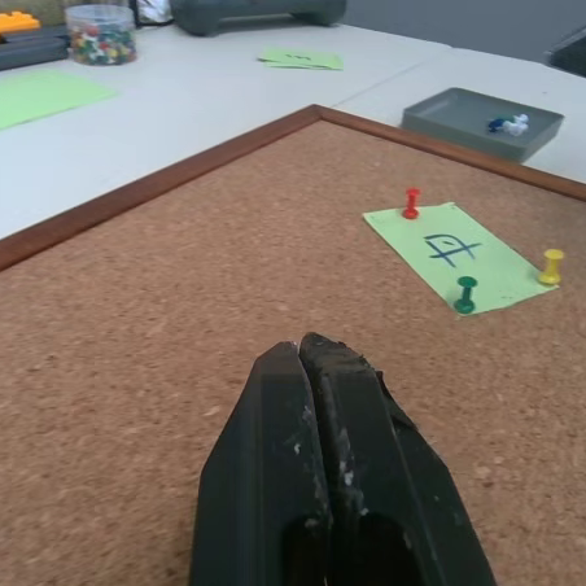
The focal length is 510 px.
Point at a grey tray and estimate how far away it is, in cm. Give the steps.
Position in the image: (458, 116)
Edges: (412, 105), (548, 140)
Size in the image = sqrt((548 - 412)**2 + (140 - 105)**2) = 140 px
Actual size ~ 9.7 cm
Depth = focal length * actual size / size in the image = 510 * 9.7 / 140 = 35.3 cm
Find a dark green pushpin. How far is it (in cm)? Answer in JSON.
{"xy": [463, 305], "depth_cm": 18.8}
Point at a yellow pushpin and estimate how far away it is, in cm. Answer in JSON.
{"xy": [550, 278], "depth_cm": 20.3}
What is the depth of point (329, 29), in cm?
64.3
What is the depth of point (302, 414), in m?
0.07
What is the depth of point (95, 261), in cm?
20.4
